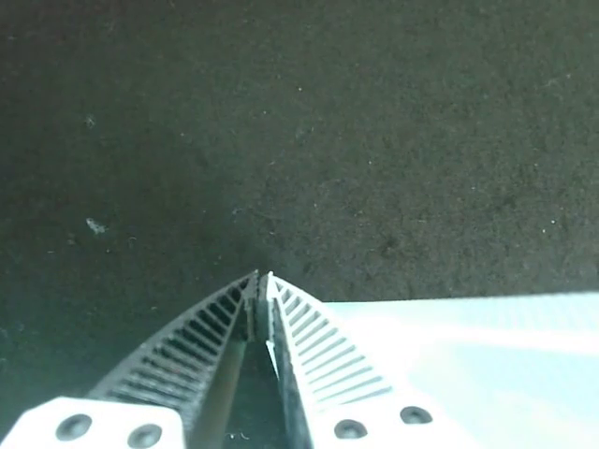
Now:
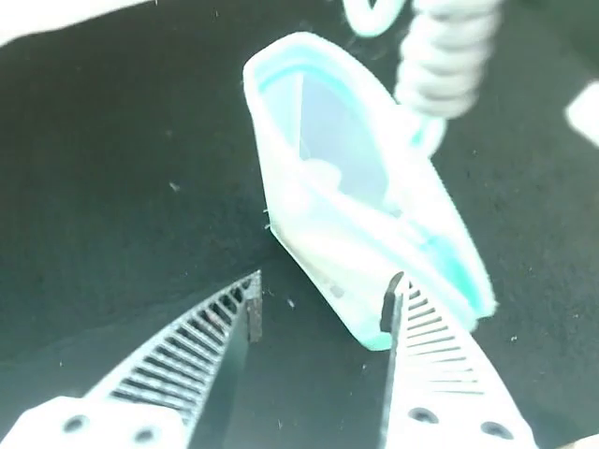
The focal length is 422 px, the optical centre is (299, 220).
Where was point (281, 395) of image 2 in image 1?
out of view
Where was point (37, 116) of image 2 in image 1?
out of view
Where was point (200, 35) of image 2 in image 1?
out of view
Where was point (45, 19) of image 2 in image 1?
out of view
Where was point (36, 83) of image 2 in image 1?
out of view
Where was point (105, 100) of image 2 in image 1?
out of view
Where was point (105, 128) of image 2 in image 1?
out of view
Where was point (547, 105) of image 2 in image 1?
out of view
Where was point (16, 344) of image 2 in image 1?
out of view
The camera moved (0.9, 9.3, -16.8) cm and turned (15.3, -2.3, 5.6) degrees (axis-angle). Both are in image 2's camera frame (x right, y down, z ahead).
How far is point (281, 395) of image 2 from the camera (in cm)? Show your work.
In image 1: out of view, so can't triangulate
Depth ≈ 31.5 cm
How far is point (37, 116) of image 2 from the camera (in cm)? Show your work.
In image 1: out of view, so can't triangulate
Depth ≈ 39.4 cm
